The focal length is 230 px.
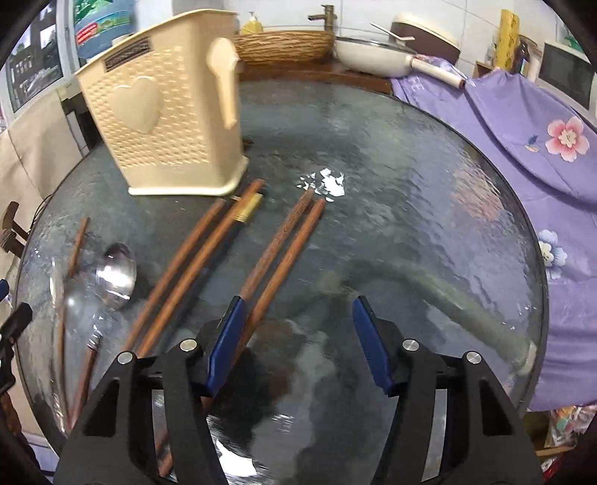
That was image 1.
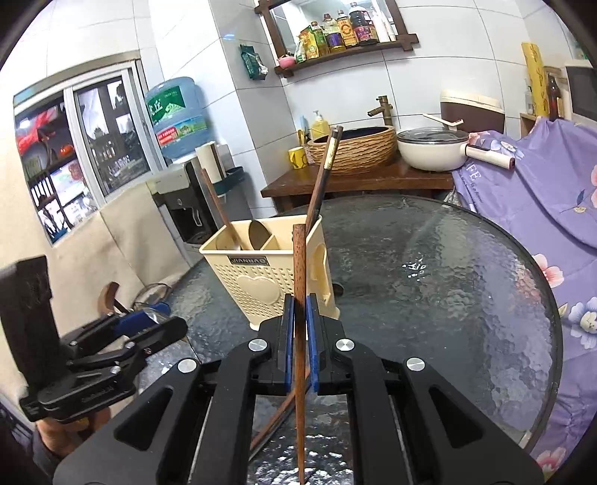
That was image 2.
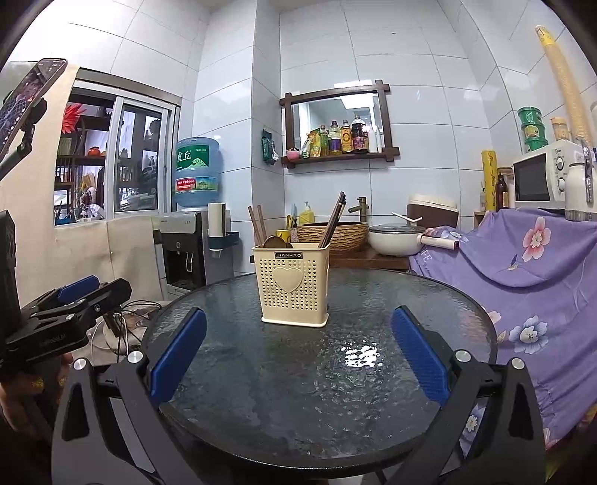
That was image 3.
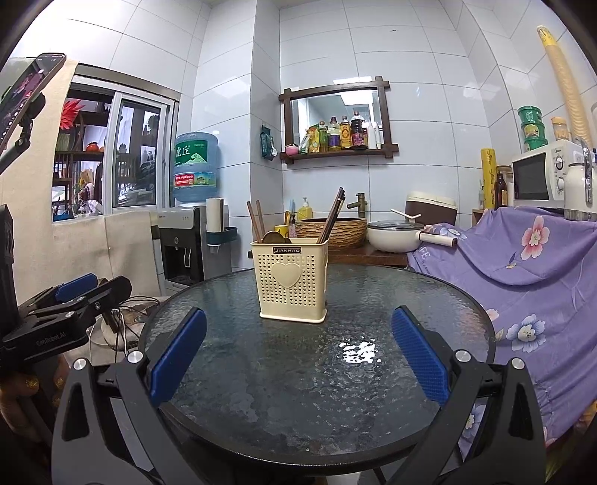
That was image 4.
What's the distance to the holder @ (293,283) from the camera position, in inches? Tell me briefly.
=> Looks like 16.6 inches.
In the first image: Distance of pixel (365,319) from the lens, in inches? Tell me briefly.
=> It's 3.7 inches away.
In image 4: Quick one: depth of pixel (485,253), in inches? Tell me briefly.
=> It's roughly 27.4 inches from the lens.
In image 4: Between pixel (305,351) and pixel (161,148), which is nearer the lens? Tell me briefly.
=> It looks like pixel (305,351) is nearer.
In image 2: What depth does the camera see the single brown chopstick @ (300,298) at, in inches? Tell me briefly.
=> It's roughly 4.7 inches from the lens.
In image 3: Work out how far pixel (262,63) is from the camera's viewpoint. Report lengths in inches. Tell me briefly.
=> About 47.8 inches from the camera.
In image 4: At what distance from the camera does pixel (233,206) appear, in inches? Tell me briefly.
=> It's 49.9 inches away.
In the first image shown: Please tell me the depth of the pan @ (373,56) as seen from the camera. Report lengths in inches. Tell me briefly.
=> It's about 19.5 inches away.
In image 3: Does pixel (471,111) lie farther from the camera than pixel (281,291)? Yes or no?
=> yes
